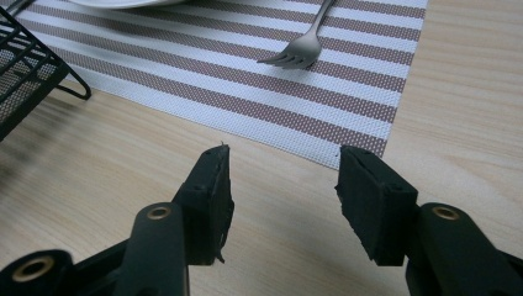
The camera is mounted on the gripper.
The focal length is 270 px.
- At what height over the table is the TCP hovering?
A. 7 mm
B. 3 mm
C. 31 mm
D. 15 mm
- C
